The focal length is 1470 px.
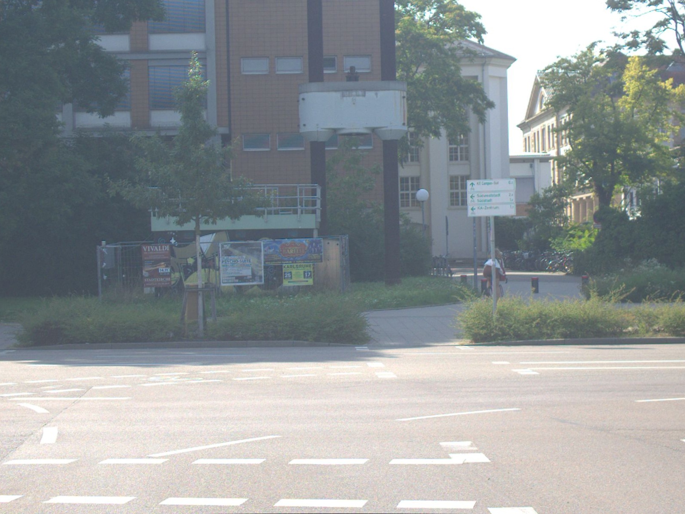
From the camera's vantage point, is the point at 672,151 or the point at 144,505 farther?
the point at 672,151

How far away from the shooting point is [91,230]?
49430 mm

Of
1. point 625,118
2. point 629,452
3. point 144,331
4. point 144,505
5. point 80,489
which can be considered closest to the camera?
point 144,505

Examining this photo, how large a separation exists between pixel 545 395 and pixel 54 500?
8516mm

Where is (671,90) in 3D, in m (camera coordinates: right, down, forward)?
(14.07, -7.07, 62.85)

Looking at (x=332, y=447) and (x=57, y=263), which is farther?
(x=57, y=263)

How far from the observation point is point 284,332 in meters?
31.5

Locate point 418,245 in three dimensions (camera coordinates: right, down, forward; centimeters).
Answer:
(289, -44, 5546)

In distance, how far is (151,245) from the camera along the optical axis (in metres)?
49.8

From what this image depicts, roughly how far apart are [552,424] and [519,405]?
2354 millimetres

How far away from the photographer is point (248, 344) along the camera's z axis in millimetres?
30918

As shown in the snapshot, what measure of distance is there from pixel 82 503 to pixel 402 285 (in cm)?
3635

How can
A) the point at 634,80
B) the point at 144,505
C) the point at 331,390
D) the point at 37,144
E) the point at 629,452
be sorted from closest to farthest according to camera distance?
1. the point at 144,505
2. the point at 629,452
3. the point at 331,390
4. the point at 37,144
5. the point at 634,80

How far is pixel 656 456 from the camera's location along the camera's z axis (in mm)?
10570

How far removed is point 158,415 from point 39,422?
1244 mm

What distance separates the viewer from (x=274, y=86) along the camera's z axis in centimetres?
6962

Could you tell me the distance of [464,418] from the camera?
13.5 metres

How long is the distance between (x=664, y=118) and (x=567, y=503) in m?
62.2

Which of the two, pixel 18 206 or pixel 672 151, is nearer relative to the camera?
pixel 18 206

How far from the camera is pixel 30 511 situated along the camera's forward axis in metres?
8.64

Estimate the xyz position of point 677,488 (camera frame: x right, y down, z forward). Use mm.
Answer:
(2074, 1423, 9110)

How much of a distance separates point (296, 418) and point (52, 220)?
36.5 metres

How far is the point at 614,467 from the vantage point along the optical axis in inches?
389
